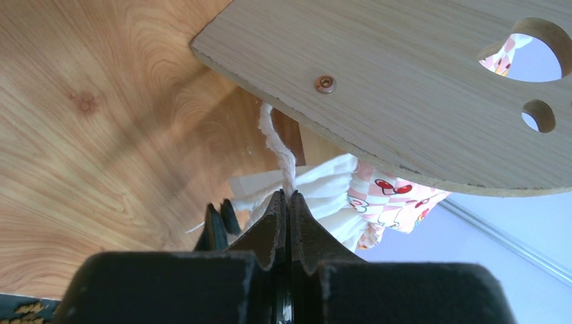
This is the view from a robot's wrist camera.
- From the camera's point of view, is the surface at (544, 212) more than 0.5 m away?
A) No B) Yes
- B
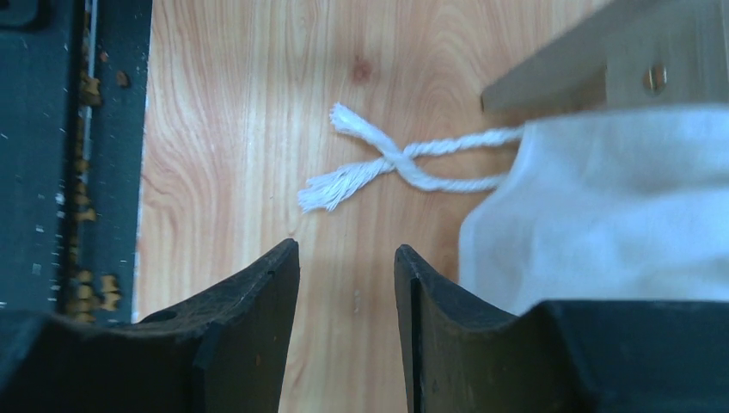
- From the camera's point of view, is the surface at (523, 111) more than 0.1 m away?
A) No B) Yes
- B
